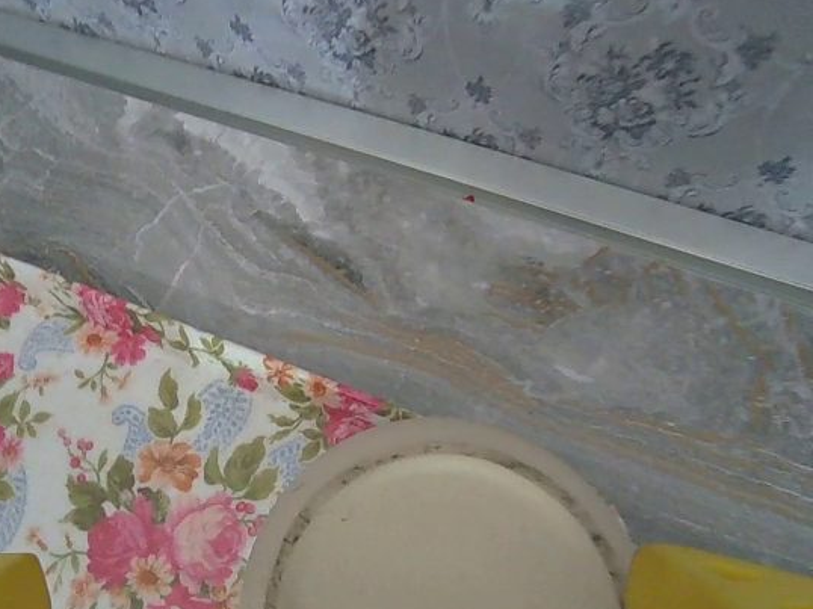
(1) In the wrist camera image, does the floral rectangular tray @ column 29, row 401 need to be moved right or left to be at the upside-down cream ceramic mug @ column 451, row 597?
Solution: right
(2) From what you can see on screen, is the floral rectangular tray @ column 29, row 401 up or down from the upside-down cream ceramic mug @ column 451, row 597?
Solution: up
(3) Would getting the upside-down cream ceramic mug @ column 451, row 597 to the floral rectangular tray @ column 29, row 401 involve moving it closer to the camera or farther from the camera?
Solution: farther
